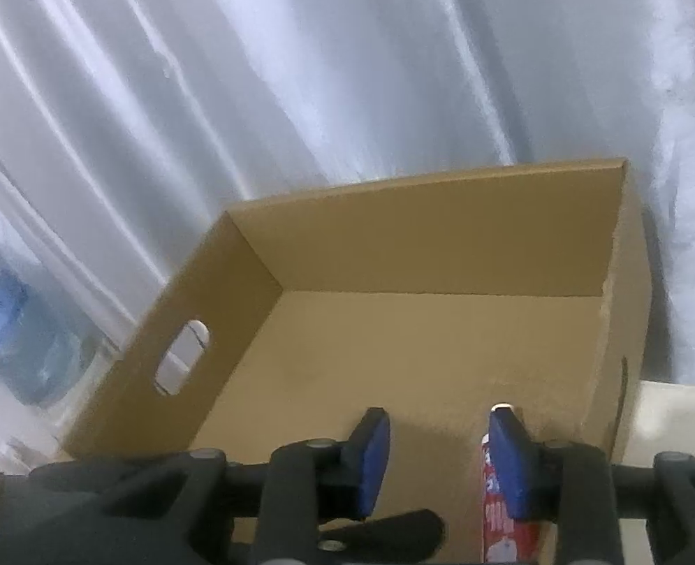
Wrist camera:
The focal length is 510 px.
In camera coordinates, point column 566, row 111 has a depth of 15.0 in.
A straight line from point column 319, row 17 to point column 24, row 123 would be 19.0 in long.
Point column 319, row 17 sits 16.4 in from the camera.
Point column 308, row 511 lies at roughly 2.9 in from the camera.
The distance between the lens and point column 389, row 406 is 15.8 in.
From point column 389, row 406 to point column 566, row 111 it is 10.9 in.
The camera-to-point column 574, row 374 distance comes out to 13.2 in.
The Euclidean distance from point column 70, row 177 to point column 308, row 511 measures 29.1 in.
